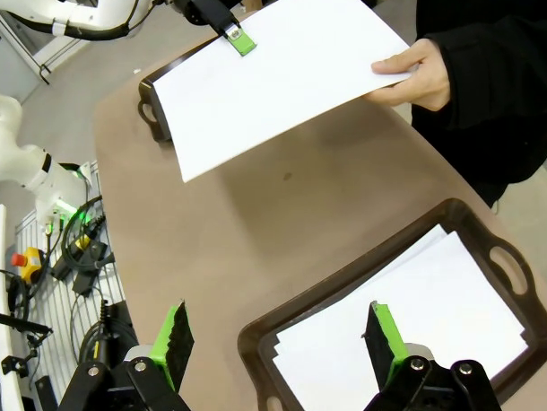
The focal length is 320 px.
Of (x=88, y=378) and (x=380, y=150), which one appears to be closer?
(x=88, y=378)

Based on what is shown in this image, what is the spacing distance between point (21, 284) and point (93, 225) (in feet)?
1.006

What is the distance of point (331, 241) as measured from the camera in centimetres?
47.9

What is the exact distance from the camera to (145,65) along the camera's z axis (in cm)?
261.9

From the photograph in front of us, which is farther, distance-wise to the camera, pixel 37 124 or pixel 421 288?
pixel 37 124

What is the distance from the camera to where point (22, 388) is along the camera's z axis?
614 millimetres

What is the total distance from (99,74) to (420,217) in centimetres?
344.4

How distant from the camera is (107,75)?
2.767m

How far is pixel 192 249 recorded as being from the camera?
533mm

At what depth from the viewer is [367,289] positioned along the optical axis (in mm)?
427

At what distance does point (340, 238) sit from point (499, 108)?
0.294m

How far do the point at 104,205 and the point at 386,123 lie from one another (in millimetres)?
596

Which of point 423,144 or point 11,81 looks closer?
point 423,144

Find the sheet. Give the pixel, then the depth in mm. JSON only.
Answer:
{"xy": [275, 78], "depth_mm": 367}

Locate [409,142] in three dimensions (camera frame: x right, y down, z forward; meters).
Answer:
(0.237, -0.111, 0.526)

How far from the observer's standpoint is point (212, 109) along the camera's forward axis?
0.388 m

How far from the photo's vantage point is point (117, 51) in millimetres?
2983

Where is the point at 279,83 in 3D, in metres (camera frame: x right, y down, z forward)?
(0.007, -0.143, 0.363)
